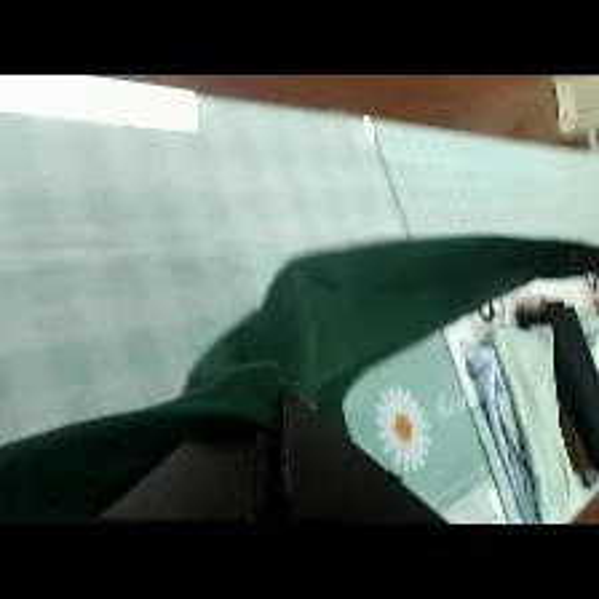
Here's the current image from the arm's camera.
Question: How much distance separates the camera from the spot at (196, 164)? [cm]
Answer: Its depth is about 76.0 centimeters.

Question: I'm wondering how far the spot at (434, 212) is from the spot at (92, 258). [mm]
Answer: Around 669 millimeters, point to point.

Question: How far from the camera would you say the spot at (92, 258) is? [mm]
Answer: The spot at (92, 258) sits about 625 millimeters away.

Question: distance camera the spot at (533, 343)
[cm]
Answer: I'd estimate 117.6 centimeters.

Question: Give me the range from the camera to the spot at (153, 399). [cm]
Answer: It's 62.5 centimeters away.

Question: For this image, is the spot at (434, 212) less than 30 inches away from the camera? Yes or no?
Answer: No

